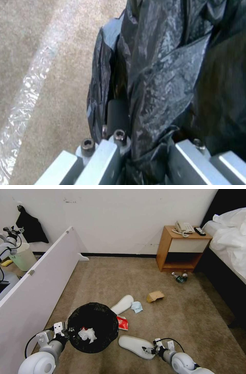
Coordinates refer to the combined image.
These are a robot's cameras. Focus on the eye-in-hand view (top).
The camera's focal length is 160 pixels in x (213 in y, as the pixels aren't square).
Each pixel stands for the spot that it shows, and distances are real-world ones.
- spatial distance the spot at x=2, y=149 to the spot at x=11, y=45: 19.6 centimeters
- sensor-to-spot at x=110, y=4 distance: 53.5 centimeters
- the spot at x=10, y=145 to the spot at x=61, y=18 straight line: 28.7 centimeters
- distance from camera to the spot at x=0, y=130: 32.8 centimeters
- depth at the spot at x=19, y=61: 38.7 centimeters
